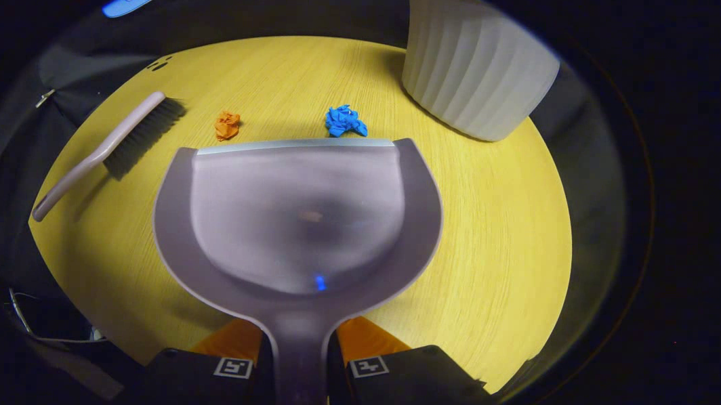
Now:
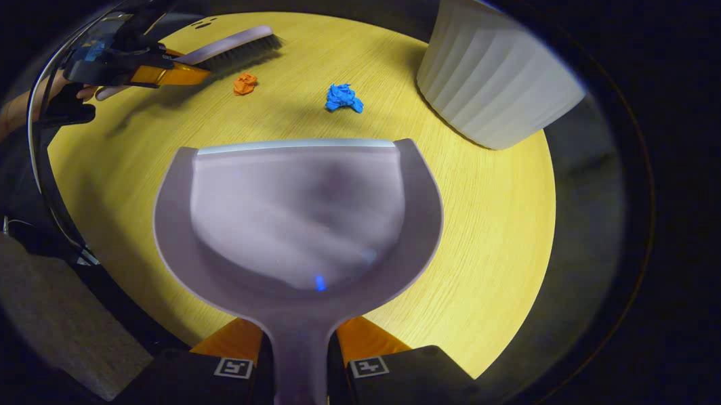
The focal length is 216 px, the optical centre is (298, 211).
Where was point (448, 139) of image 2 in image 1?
[451, 141]
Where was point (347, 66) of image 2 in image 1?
[331, 85]
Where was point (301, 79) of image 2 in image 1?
[289, 109]
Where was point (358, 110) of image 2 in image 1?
[363, 133]
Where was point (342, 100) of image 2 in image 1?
[348, 122]
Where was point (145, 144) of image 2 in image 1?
[129, 214]
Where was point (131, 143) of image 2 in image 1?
[113, 214]
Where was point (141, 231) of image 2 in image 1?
[156, 320]
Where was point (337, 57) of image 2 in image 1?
[315, 78]
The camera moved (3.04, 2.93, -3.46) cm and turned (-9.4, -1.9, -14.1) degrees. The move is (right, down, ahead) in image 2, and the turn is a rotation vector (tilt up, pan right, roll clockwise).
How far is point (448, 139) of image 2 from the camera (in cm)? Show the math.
In image 1: (451, 141)
Lens distortion: too large to triangulate
Estimated depth ≈ 21.2 cm
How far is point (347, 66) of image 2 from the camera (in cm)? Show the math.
In image 1: (331, 85)
Lens distortion: too large to triangulate
Estimated depth ≈ 24.8 cm
